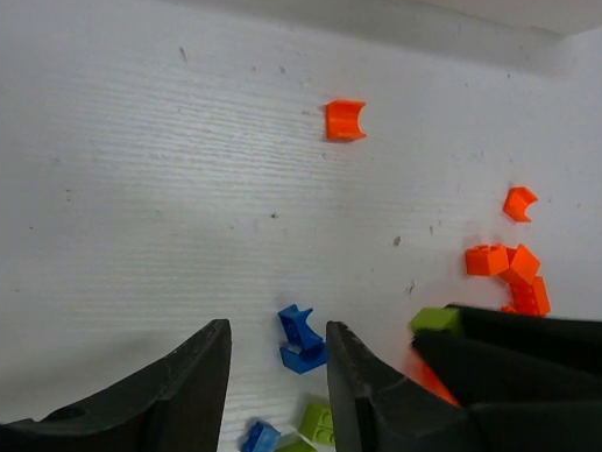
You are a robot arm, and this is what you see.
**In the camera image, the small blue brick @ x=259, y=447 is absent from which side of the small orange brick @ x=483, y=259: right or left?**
Right

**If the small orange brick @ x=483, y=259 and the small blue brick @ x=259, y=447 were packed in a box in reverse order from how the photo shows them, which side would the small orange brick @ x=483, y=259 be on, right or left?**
Left

